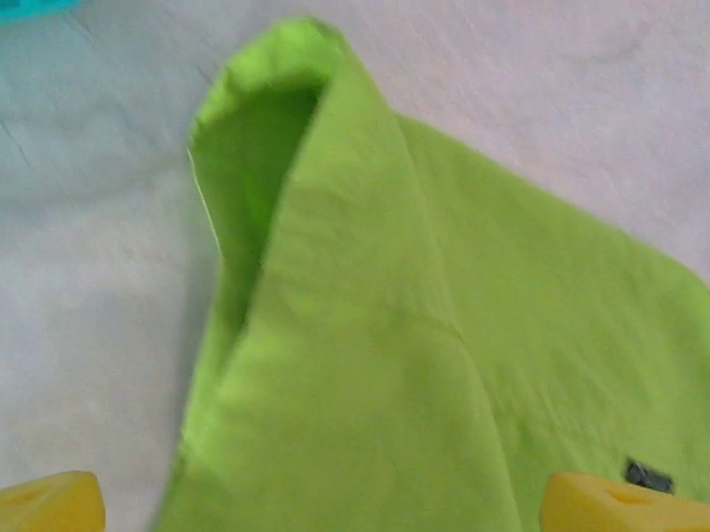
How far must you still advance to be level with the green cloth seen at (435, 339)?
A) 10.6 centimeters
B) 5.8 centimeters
B
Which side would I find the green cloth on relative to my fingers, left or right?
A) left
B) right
B
